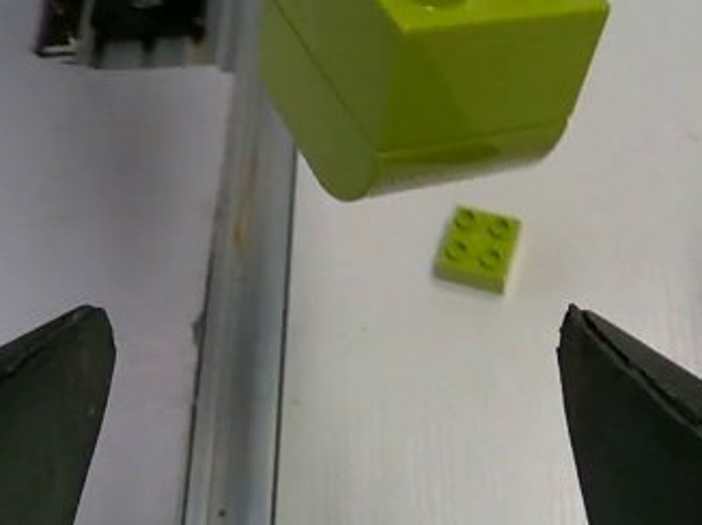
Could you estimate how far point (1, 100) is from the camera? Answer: 0.485 m
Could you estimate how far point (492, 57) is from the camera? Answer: 0.105 m
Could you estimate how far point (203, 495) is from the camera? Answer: 0.375 m
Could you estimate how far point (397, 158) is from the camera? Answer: 0.111 m
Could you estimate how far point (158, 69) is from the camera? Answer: 0.477 m
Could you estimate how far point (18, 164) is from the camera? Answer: 0.464 m
